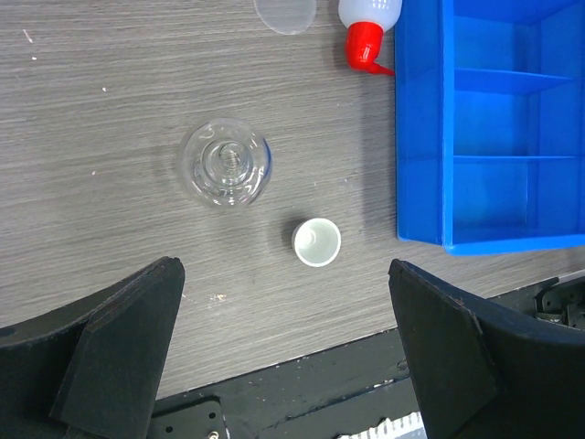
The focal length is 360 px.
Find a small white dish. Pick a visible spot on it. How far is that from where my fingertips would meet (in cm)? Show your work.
Where the fingertips would meet: at (285, 265), depth ≈ 14.9 cm
Small white dish: at (315, 237), depth ≈ 34.5 cm
Forward = object depth − fingertip depth = 34.5 − 14.9 = 19.6 cm
Right of the fingertips ≈ 2.5 cm
Down from the fingertips ≈ -0.3 cm
Total distance = √(forward² + right² + down²) = √(19.6² + 2.5² + (-0.3)²) = 19.8 cm
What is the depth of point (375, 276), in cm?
39.4
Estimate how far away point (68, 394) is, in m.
0.072
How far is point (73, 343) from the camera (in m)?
0.074
